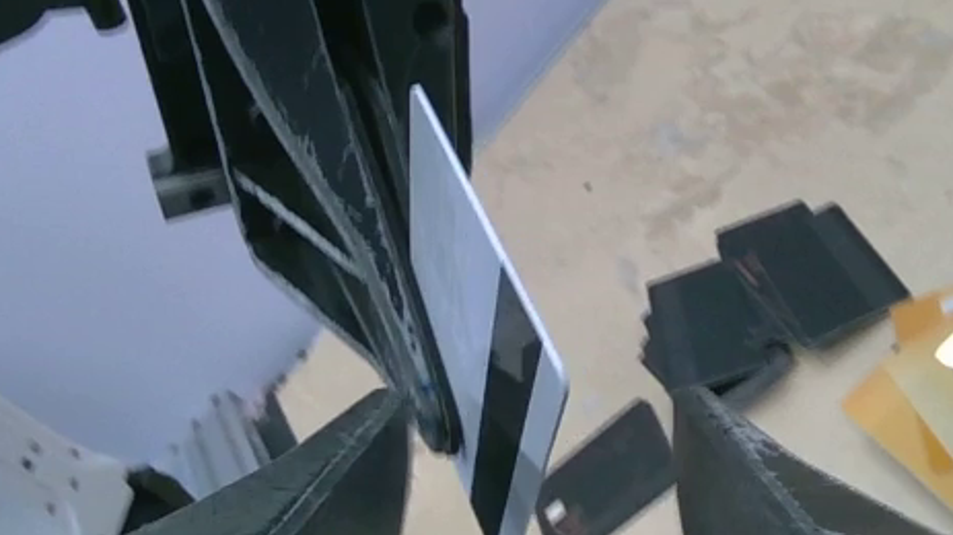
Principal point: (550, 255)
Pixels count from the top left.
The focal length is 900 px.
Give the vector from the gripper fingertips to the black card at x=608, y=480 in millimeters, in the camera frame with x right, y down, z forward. 34, 96, 336
